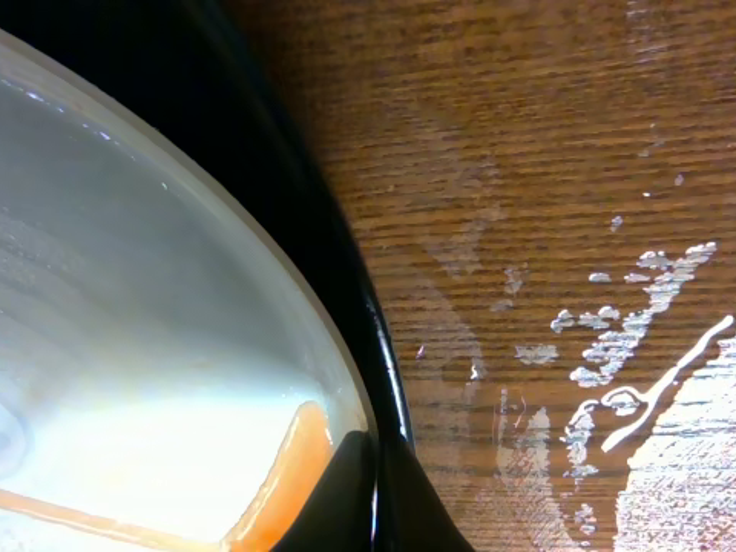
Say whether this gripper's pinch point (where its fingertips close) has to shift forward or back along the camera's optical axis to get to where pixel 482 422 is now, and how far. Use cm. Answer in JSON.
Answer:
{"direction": "forward", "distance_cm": 2.4}

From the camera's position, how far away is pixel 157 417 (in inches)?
4.45

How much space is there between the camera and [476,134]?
0.094 m

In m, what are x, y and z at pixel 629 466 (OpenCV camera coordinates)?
(0.064, 0.046, 0.119)

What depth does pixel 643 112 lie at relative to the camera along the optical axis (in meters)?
0.089

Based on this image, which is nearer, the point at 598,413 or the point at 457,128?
the point at 457,128

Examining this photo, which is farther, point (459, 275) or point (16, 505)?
point (16, 505)

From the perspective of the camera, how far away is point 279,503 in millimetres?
120

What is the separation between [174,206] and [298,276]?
27 millimetres

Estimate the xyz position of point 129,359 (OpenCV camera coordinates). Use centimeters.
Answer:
(-5.1, 1.8, 10.7)

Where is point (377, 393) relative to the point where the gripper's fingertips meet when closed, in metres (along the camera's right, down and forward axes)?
(0.001, -0.011, 0.007)

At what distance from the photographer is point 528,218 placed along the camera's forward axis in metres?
0.099

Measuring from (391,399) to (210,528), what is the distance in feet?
0.213

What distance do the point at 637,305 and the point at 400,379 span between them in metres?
0.053

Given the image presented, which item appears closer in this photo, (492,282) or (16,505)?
(492,282)

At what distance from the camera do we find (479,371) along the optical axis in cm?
11.4

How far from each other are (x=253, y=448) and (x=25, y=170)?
0.074 metres

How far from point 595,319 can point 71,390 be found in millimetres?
117

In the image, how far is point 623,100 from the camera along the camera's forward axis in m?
0.089

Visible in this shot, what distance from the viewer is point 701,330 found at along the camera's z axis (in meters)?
0.104

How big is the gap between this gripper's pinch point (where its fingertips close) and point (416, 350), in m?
0.027

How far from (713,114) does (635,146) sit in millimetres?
14

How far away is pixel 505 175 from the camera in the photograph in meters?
0.097

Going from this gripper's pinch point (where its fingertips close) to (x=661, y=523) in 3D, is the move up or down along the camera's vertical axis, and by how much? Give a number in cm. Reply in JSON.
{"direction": "down", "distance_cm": 2.9}

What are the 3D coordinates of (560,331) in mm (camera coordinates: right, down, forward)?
(42, 12, 108)
